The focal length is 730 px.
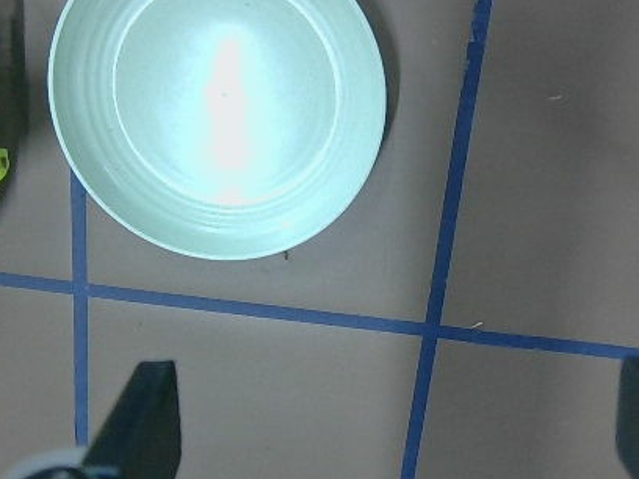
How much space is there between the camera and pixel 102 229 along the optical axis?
48.7cm

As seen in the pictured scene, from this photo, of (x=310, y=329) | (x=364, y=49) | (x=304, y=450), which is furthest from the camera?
(x=304, y=450)

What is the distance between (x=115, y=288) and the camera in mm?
502

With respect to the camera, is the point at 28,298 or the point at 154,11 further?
the point at 28,298

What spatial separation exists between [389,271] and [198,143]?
0.147 m

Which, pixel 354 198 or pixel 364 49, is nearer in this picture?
pixel 364 49

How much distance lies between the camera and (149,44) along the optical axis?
1.416 feet

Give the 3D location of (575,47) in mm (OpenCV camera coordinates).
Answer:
(148, -111, 414)

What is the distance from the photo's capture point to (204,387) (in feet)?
1.722

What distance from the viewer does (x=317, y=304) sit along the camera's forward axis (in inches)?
19.37

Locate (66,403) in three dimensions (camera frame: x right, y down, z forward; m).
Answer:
(-0.182, 0.117, 0.542)

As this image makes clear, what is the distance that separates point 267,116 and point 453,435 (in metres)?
0.259

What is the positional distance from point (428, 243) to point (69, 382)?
10.81 inches

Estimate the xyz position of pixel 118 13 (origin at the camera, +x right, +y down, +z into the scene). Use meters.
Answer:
(-0.116, -0.131, 0.421)

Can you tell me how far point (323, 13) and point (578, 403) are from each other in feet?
1.018

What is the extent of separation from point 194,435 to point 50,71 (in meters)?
0.275

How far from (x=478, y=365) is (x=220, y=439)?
19.3 cm

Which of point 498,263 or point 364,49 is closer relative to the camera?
point 364,49

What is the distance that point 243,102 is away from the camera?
1.443 ft

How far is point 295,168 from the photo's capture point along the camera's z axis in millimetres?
449

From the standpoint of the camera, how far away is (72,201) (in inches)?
18.95

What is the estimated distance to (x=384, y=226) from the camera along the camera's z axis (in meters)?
0.467

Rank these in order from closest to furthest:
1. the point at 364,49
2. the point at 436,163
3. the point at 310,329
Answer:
the point at 364,49
the point at 436,163
the point at 310,329
